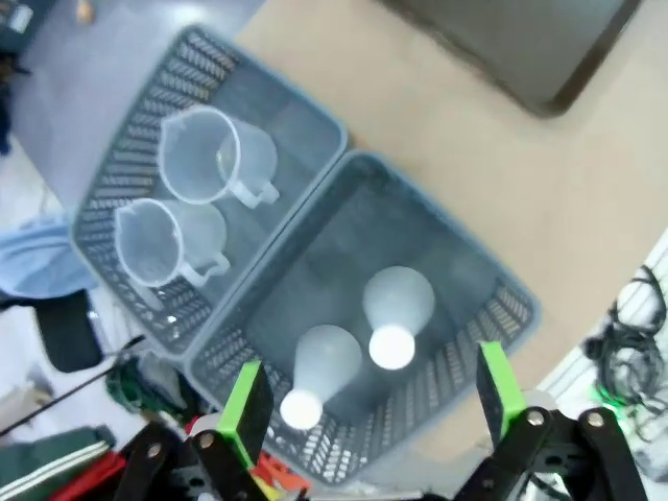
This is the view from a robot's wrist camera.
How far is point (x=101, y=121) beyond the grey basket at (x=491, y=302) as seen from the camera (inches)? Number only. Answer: 44.8
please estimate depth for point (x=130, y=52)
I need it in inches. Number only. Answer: 57.4
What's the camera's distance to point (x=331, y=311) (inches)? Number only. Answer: 18.2
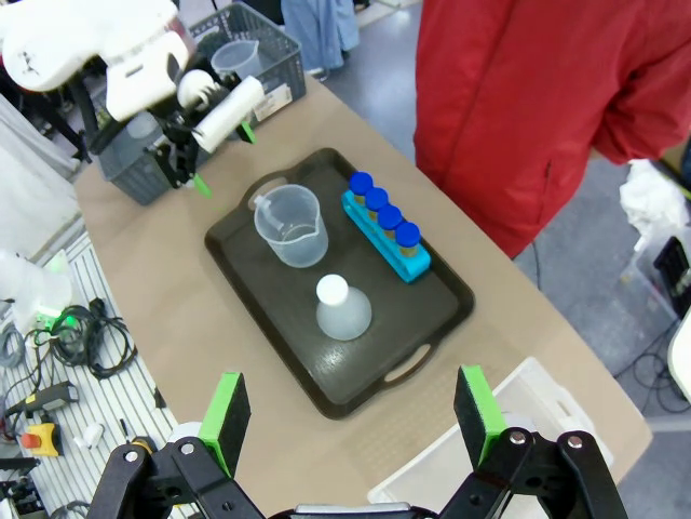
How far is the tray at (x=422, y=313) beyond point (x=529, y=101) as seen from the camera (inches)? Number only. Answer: 6.3
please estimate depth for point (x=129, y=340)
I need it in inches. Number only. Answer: 30.3
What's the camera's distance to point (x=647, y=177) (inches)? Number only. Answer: 60.1
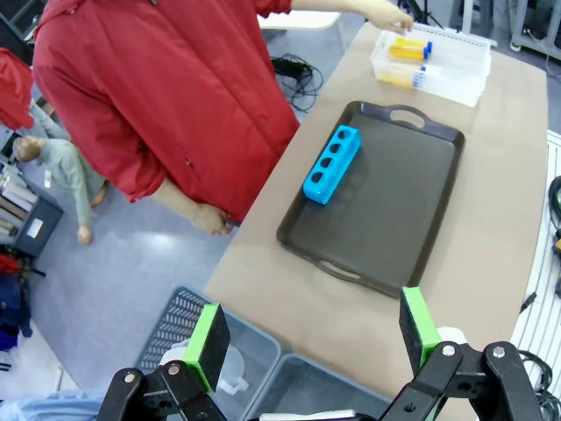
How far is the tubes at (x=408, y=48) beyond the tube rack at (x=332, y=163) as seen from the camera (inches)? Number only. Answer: 4.5
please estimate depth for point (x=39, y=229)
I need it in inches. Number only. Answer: 83.8
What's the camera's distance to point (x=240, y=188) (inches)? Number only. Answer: 30.8
